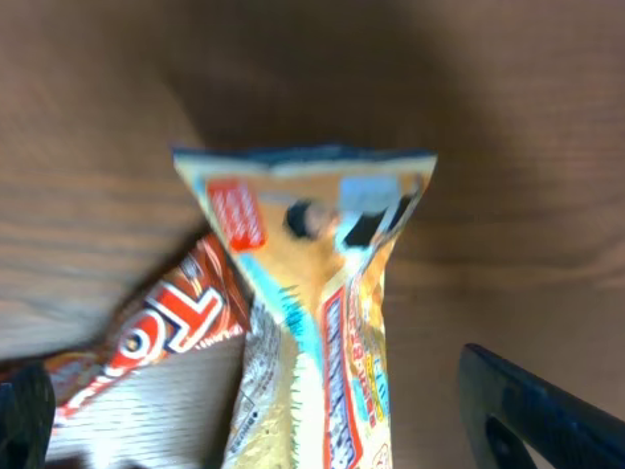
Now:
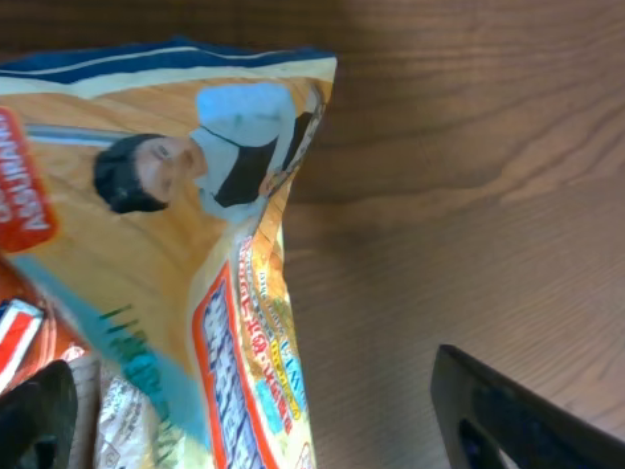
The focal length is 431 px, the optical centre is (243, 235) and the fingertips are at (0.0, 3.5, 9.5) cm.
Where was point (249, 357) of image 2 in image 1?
[350, 359]
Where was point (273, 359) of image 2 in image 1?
[367, 368]
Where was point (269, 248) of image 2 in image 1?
[373, 286]
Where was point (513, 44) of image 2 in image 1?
[610, 150]
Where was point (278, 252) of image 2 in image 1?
[379, 291]
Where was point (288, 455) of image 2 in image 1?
[370, 441]
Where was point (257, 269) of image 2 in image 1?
[362, 299]
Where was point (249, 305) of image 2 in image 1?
[354, 323]
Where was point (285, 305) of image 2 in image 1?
[380, 333]
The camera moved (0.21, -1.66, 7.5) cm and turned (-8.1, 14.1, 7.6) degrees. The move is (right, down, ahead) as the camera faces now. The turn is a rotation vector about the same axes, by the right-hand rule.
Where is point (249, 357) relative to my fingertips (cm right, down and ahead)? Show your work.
Same point in image 1: (350, 359)
Lens distortion: small
Corrected for the turn = (350, 359) rotated by (8.1, -14.1, -7.6) degrees = (251, 285)
Shift in y = 285 - 357 = -72 px
Pixels from centre = 285 - 235 = 50 px
Depth = (focal length * move down - pixels from centre * move ahead) / shift = (431 * (-1.66) - 50 * 7.5) / (-72) = (-715.46 - 375) / (-72) = -1090.46 / (-72) = 15.1 cm
Right of the camera = (x - centre x) * depth / focal length = (249 - 243) * 15.1 / 431 = 0.2 cm
Down from the camera = (y - centre y) * depth / focal length = (357 - 235) * 15.1 / 431 = 4.3 cm
Offset = (right, down, depth) - fingertips = (0.2, 4.3, 15.1) - (0.0, 3.5, 9.5) = (0.2, 0.8, 5.6) cm
Between the fingers? no
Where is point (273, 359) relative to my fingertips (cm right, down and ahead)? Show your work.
Same point in image 1: (367, 368)
Lens distortion: small
Corrected for the turn = (367, 368) rotated by (8.1, -14.1, -7.6) degrees = (267, 290)
Shift in y = 290 - 359 = -69 px
Pixels from centre = 290 - 235 = 55 px
Depth = (focal length * move down - pixels from centre * move ahead) / shift = (431 * (-1.66) - 55 * 7.5) / (-69) = (-715.46 - 412.5) / (-69) = -1127.96 / (-69) = 16.3 cm
Right of the camera = (x - centre x) * depth / focal length = (273 - 243) * 16.3 / 431 = 1.1 cm
Down from the camera = (y - centre y) * depth / focal length = (359 - 235) * 16.3 / 431 = 4.7 cm
Offset = (right, down, depth) - fingertips = (1.1, 4.7, 16.3) - (0.0, 3.5, 9.5) = (1.1, 1.2, 6.8) cm
Between the fingers? no
